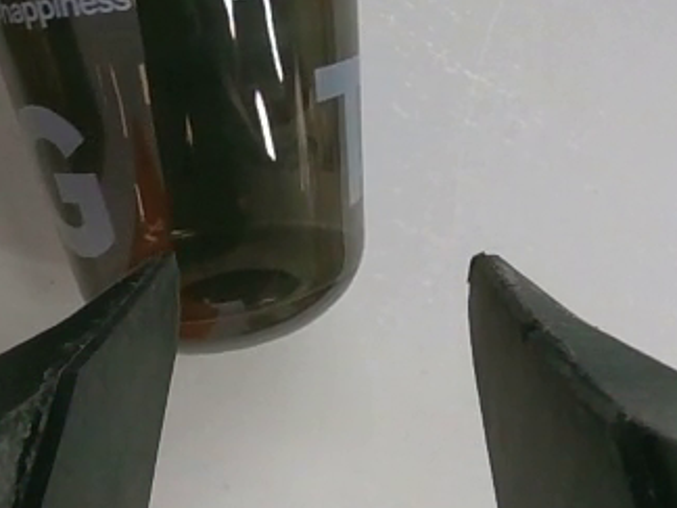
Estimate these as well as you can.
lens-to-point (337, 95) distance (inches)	6
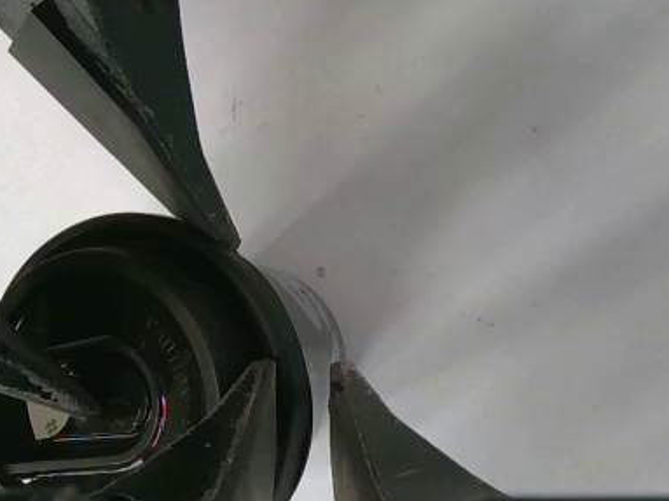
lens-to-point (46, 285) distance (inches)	6
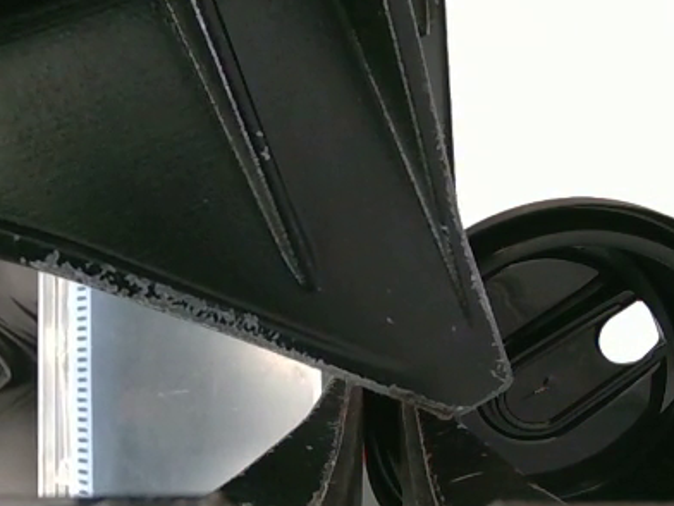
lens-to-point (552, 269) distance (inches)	6
